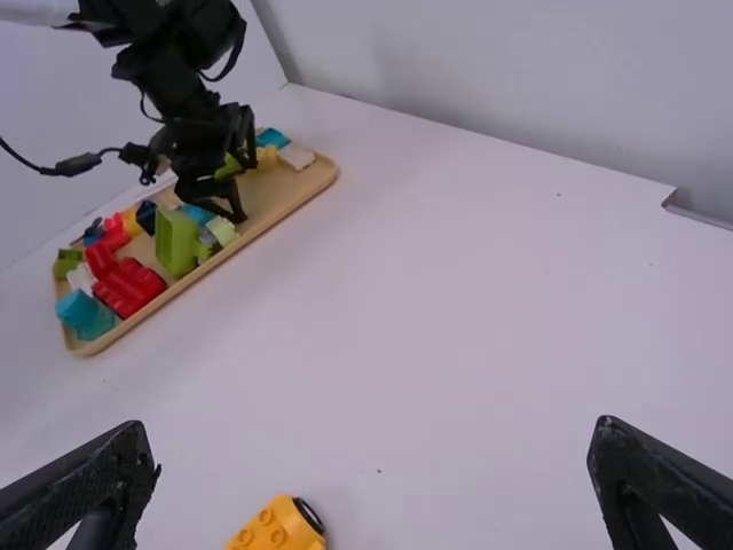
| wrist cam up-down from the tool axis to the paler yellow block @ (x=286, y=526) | Down by 17.2 cm |
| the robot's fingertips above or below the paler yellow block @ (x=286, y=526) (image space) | Above |
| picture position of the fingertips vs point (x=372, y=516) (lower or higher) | Higher |
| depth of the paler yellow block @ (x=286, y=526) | 26.3 cm |
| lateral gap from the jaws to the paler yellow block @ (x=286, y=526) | Left by 4.9 cm |
